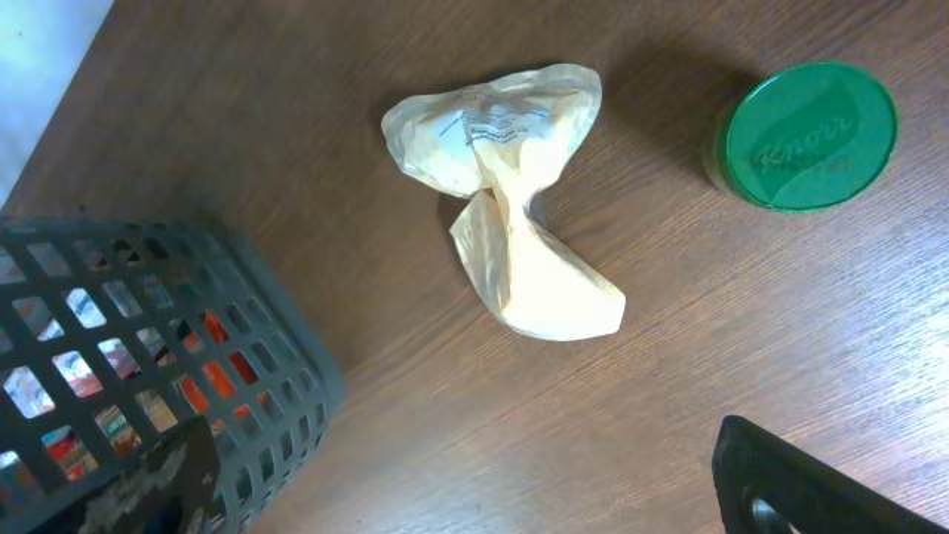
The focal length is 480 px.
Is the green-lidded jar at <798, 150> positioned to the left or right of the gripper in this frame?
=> right
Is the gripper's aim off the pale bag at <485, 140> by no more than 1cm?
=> no
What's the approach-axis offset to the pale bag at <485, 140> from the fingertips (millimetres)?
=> roughly 202mm
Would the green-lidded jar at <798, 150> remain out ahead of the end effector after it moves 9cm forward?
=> yes
